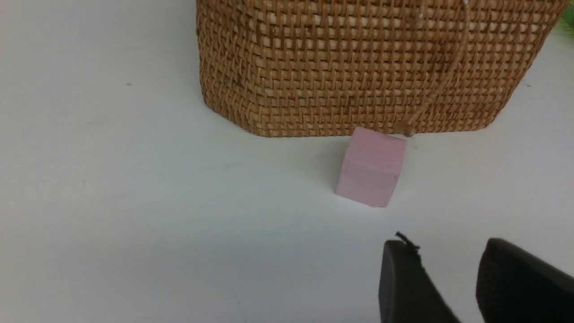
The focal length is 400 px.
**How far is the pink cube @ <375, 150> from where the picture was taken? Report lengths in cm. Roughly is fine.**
25cm

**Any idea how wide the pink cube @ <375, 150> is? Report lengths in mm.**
34mm

